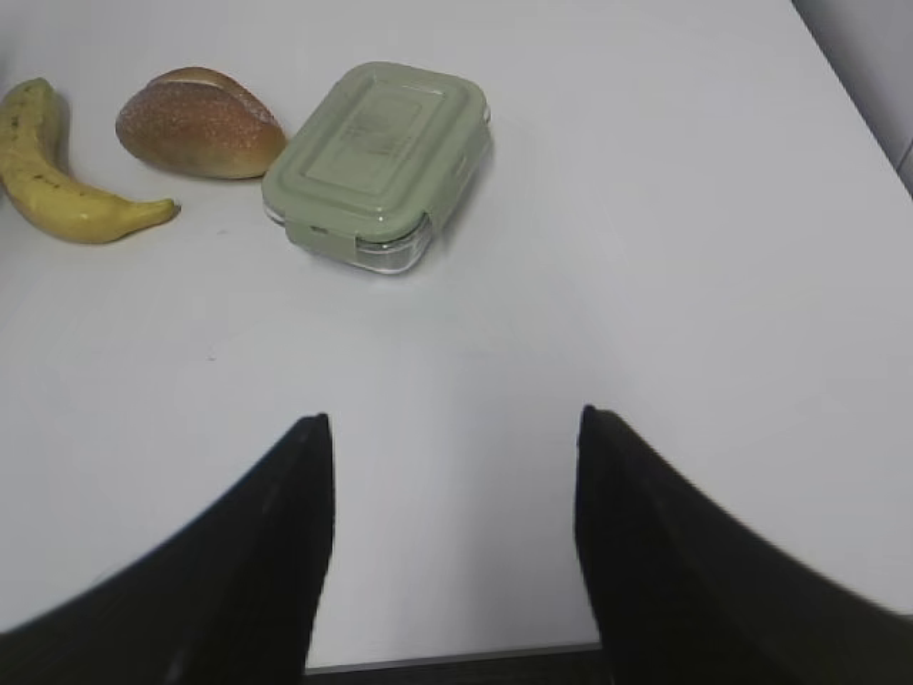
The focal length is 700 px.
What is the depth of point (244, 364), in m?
0.404
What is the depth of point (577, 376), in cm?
38.4
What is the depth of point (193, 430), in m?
0.382
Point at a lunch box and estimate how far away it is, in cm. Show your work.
Position in the image: (378, 163)
Edge pixels: (314, 112), (453, 214)
Apparent size = sqrt((453 - 314)^2 + (214 - 112)^2) = 172 px
True size ≈ 11.0 cm
Depth = focal length * true size / apparent size = 700 * 11.0 / 172 = 44.8 cm
